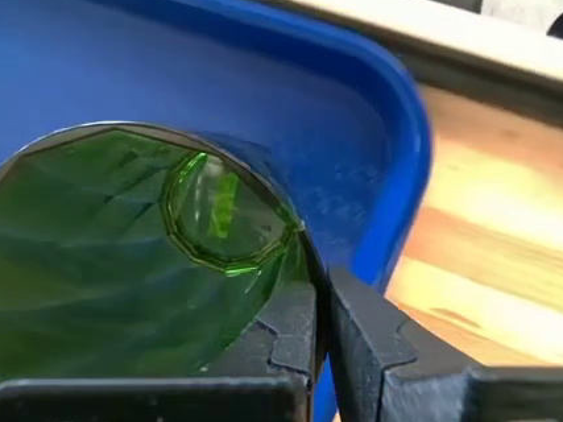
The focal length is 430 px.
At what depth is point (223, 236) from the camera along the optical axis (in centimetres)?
13.9

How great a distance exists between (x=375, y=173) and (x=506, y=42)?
0.318 feet

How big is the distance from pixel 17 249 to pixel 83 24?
21.5 cm

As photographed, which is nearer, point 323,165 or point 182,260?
point 182,260

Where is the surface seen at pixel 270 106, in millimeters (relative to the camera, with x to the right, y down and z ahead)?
(-7, -64, 261)

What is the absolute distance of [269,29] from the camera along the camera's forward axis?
0.237m

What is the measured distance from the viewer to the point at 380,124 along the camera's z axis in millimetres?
250

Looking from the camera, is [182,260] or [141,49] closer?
[182,260]

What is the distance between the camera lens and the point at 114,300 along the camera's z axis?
132 mm

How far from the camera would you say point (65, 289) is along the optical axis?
12.7 centimetres

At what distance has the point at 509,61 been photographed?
0.222 meters

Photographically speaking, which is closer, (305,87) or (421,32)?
(421,32)

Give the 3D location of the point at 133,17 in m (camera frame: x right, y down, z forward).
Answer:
(-0.094, -0.123, 0.270)

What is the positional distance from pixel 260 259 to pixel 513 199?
0.177 m

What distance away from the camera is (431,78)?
0.771 feet

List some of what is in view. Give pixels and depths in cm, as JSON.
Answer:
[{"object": "cup", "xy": [119, 257], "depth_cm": 13.4}]

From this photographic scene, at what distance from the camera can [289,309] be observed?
79 mm

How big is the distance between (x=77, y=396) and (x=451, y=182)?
24.5cm
